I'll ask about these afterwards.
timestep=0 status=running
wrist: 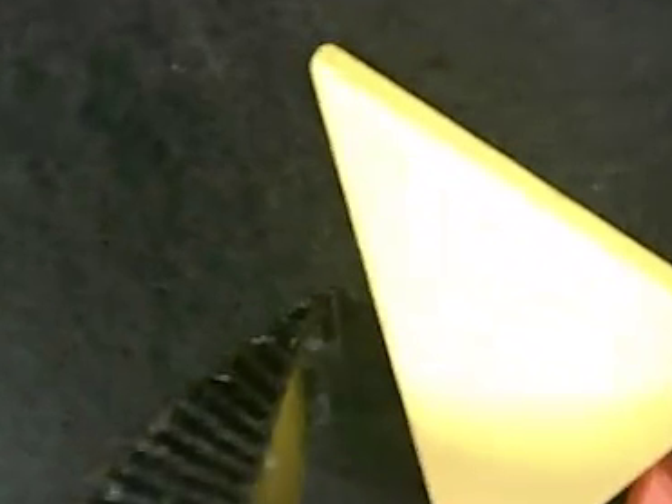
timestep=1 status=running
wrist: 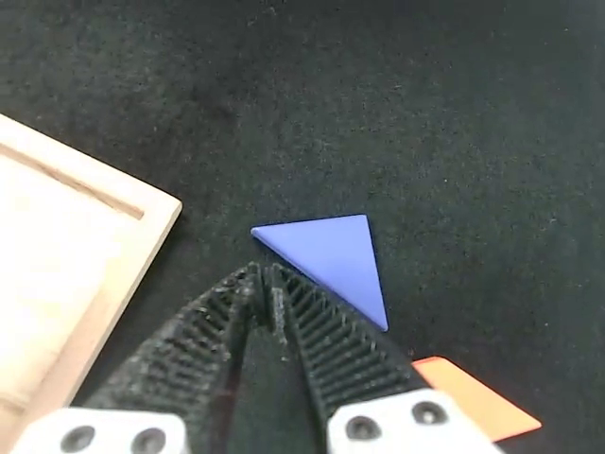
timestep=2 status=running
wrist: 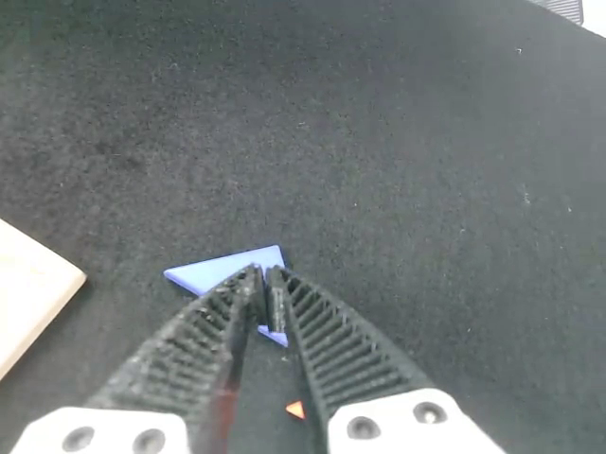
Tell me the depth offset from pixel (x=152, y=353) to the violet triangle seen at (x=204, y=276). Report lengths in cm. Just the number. 7.8
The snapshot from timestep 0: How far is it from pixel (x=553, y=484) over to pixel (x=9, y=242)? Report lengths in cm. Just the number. 8.6
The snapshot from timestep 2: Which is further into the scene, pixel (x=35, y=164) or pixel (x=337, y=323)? pixel (x=35, y=164)
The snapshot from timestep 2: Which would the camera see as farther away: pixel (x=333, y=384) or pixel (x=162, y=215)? pixel (x=162, y=215)
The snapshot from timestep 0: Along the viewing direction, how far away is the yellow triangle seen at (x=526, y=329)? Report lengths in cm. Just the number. 10.8
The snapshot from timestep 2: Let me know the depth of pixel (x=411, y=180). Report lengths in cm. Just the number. 22.3
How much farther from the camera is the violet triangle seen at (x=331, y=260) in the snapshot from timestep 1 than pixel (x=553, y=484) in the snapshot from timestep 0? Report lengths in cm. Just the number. 5.2
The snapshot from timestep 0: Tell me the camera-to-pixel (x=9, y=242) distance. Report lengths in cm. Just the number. 12.3
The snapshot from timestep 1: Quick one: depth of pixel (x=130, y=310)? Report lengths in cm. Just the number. 16.0
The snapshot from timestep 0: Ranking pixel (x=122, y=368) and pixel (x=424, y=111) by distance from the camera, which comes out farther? pixel (x=122, y=368)
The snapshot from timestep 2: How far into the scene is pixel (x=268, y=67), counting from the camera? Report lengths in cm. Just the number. 23.1
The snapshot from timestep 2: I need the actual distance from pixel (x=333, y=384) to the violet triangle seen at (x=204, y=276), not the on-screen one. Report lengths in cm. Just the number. 9.7
